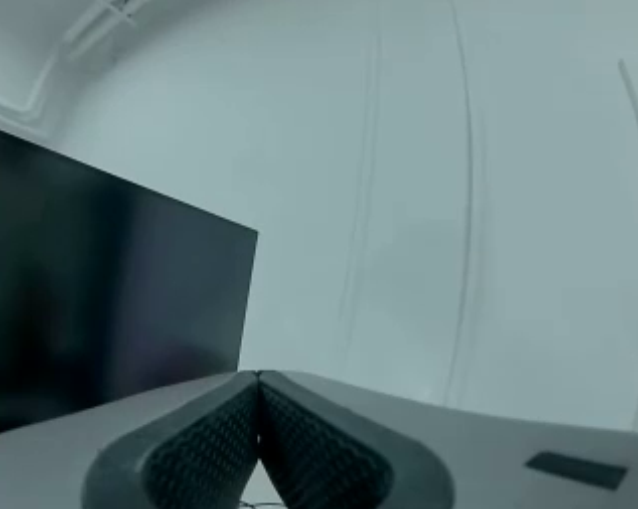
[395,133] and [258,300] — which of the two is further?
[258,300]

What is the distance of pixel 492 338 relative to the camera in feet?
2.415

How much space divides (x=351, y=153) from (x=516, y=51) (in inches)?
25.01

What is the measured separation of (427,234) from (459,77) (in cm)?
51.3

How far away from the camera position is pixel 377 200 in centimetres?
91.0

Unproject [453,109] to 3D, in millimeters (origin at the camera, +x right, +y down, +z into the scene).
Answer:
(422, -426, 846)

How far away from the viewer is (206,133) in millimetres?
1266

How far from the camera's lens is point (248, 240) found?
56.7 centimetres

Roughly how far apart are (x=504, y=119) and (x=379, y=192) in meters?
0.424

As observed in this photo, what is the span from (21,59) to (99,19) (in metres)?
0.868

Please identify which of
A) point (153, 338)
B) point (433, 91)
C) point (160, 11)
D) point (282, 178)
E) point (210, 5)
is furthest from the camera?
point (160, 11)

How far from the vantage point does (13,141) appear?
0.612 ft

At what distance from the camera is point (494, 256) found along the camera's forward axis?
76.1cm

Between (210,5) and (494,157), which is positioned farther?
(210,5)

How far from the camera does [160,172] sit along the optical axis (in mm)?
1369

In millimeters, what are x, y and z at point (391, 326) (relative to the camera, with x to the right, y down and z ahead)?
(201, 200, 841)

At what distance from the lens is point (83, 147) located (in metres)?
1.848

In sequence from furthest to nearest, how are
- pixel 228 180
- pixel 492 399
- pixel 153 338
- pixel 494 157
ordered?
1. pixel 228 180
2. pixel 494 157
3. pixel 492 399
4. pixel 153 338

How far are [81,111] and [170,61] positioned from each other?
4.267 ft

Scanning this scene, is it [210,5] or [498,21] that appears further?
[210,5]

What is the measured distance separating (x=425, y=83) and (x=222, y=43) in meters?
1.139

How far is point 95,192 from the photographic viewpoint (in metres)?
0.280

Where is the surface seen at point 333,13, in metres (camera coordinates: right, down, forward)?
(0.101, -1.026, 1.081)
